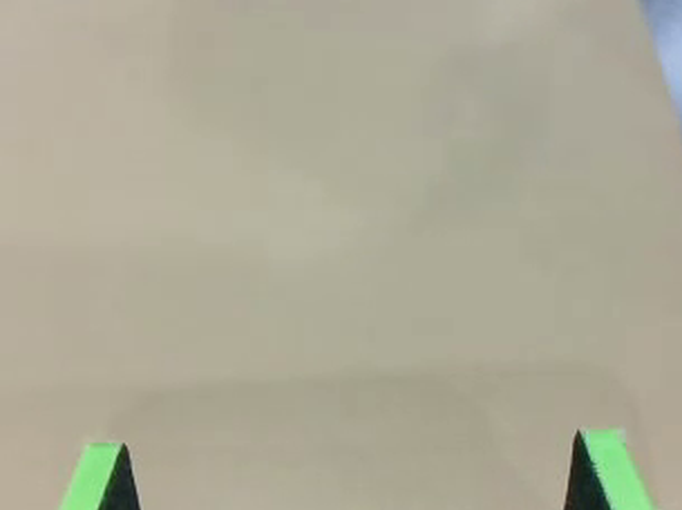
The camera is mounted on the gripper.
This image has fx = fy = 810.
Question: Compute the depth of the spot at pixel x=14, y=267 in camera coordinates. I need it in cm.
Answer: Approximately 54.5 cm.

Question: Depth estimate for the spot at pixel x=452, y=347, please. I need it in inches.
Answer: Its depth is about 20.2 in.

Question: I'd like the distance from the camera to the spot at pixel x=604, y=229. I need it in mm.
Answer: The depth is 548 mm.

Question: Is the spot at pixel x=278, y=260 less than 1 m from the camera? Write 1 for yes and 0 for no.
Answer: 1

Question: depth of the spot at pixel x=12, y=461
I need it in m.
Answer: Close to 0.483 m.

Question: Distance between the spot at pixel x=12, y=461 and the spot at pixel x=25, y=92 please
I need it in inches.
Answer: Approximately 11.6 in.

